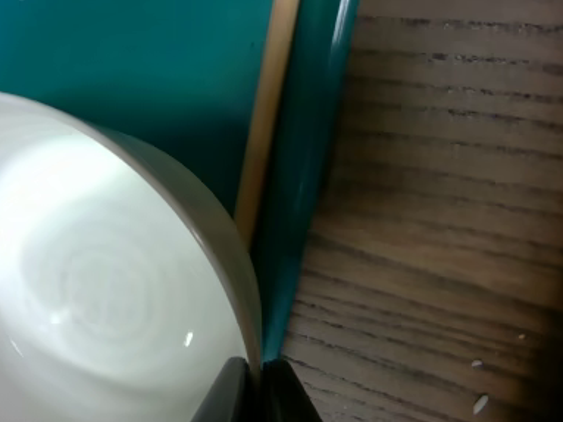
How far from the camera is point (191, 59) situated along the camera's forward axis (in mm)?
130

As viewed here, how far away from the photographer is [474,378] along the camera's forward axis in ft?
0.465

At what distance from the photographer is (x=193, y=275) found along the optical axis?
136 millimetres

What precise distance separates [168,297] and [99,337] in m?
0.027

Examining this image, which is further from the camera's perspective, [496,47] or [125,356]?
[125,356]

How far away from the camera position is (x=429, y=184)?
13.2cm

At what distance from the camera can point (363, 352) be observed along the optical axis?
0.145 meters

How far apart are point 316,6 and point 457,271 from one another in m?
0.081

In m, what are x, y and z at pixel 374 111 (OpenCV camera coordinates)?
(0.025, -0.027, 0.130)

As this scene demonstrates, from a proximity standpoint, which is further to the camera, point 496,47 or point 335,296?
point 335,296

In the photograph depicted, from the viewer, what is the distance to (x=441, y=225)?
13.4cm

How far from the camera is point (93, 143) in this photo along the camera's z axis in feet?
0.425

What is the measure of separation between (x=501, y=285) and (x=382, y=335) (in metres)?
0.036

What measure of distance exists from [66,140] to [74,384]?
0.074m

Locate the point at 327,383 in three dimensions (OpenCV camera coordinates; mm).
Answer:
(14, 54, 150)

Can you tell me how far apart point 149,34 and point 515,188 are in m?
0.108

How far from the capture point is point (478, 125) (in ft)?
0.417

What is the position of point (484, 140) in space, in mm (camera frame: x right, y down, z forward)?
(53, -19, 128)

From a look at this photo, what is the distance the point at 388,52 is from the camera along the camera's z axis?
0.415ft
